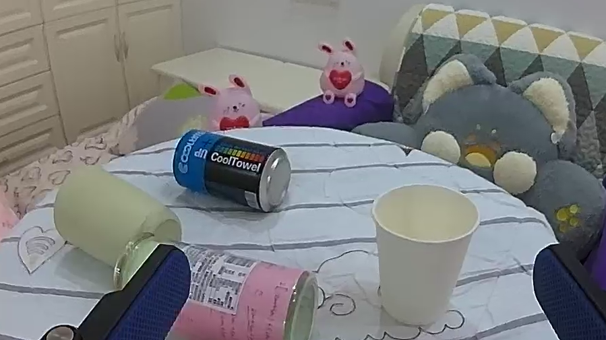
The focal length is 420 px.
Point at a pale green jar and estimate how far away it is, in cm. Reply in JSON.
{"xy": [112, 218], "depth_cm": 28.2}
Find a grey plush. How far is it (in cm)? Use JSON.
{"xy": [502, 137], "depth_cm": 88.1}
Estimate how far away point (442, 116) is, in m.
0.97
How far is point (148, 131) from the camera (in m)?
1.27
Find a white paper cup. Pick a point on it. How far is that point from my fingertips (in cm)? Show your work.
Where the fingertips would meet: pixel (358, 235), depth ~ 13.1 cm
White paper cup: pixel (422, 254), depth ~ 24.6 cm
Ahead = object depth - fingertip depth = 24.6 - 13.1 = 11.5 cm
Right of the fingertips ~ 4.0 cm
Down from the fingertips ~ 4.4 cm
Total distance = sqrt(ahead**2 + right**2 + down**2) = sqrt(11.5**2 + 4.0**2 + 4.4**2) = 12.9 cm
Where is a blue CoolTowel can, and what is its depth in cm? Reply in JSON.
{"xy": [232, 169], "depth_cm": 38.4}
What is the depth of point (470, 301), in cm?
30.0
